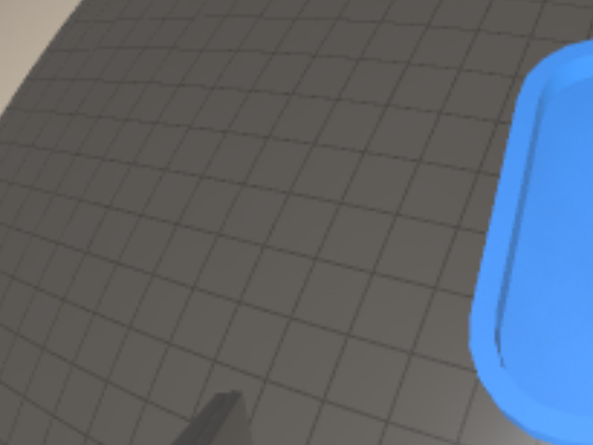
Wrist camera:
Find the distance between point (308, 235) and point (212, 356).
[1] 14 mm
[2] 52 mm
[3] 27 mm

2

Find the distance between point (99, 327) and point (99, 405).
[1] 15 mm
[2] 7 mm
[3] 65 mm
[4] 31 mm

4

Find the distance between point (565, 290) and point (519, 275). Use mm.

15 mm.

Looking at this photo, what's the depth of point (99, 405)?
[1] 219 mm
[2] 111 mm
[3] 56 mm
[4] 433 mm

1

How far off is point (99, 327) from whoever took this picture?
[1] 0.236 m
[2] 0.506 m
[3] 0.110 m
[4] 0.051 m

1

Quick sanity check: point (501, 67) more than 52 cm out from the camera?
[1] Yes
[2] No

2

